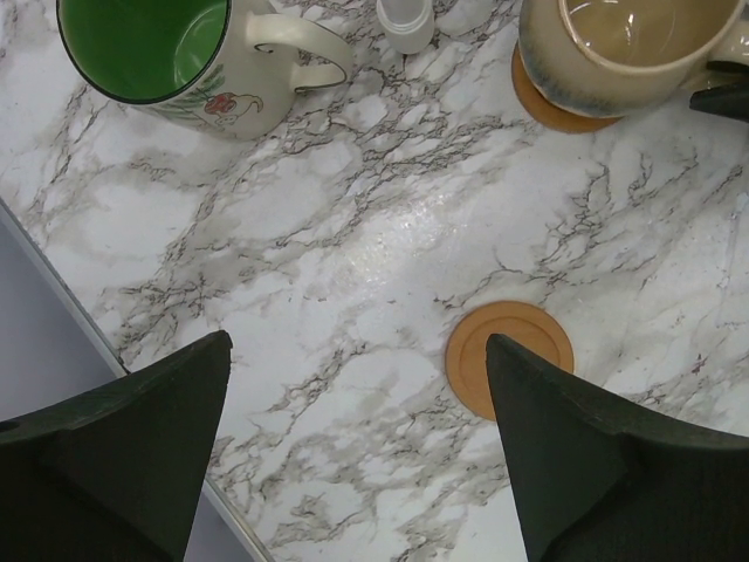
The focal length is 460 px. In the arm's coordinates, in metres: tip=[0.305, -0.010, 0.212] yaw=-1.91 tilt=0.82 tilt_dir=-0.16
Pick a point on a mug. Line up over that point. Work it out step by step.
Mug: at (208, 64)
Where the gripper would land: (418, 294)
Error right in the image: about -0.097 m
Error up in the image: about 0.127 m
Image right, in the arm's axes = (cos(yaw), sin(yaw)) = (cos(-1.91), sin(-1.91)) = (-0.333, -0.943)
Image up, in the arm's axes = (-sin(yaw), cos(yaw)) = (0.943, -0.333)
Move = error right * image right + error up * image up = -0.097 * (-0.333, -0.943) + 0.127 * (0.943, -0.333) = (0.152, 0.049) m
Goal = tip + move = (0.305, -0.010) + (0.152, 0.049) = (0.457, 0.039) m
Length of the move = sqrt(0.152^2 + 0.049^2) = 0.160 m
Lined up before the move (within 0.02 m)? 0.160 >= 0.02, so no
